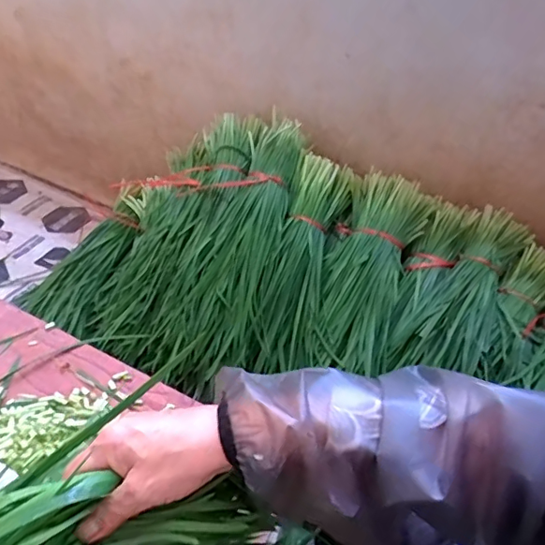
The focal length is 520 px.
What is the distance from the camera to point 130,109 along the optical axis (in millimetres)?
1336

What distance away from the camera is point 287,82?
1.096m

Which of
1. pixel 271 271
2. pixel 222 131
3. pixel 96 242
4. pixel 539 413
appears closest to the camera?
pixel 539 413

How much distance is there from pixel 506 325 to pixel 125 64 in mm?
1050

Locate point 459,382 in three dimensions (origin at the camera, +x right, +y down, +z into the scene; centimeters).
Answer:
(13.0, 7.7, 36.1)

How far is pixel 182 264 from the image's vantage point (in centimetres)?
98.2

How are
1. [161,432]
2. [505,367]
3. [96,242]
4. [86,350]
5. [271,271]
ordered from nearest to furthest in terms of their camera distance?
[161,432]
[86,350]
[505,367]
[271,271]
[96,242]

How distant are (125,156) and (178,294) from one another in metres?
0.634

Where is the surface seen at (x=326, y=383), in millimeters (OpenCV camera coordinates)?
(39, 79, 373)

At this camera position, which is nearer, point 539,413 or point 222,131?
point 539,413

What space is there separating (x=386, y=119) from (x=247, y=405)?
0.838m

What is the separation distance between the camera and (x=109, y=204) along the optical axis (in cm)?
158.6

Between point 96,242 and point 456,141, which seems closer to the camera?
point 456,141

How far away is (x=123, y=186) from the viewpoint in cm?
134.6

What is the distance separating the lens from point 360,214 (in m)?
1.029

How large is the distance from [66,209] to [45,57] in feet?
1.392

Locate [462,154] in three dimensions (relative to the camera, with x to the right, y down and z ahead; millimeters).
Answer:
(363, -225, 990)

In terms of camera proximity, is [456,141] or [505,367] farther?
[456,141]

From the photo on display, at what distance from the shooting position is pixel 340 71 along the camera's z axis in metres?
1.017

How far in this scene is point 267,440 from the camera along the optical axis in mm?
329

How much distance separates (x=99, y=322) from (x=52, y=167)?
0.796 metres

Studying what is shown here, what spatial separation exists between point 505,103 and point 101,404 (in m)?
0.798

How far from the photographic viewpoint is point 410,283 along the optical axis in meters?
0.942
